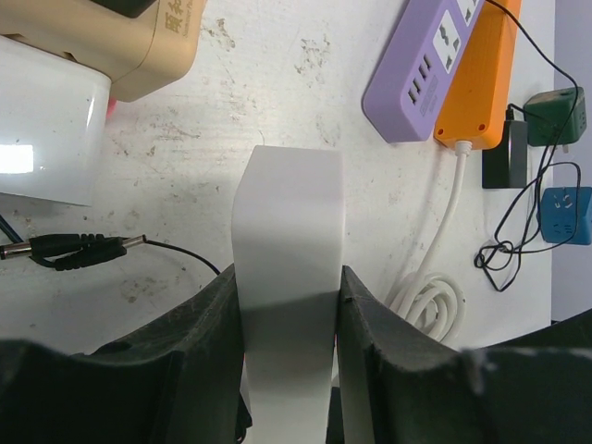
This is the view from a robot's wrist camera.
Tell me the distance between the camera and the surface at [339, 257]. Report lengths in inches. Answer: approx. 4.1 inches
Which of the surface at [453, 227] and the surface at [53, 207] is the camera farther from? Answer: the surface at [453, 227]
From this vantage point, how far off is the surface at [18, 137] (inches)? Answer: approx. 4.4 inches
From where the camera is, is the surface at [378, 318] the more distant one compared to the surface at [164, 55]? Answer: no
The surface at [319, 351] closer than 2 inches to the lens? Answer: no
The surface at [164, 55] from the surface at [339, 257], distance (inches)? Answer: approx. 3.0 inches
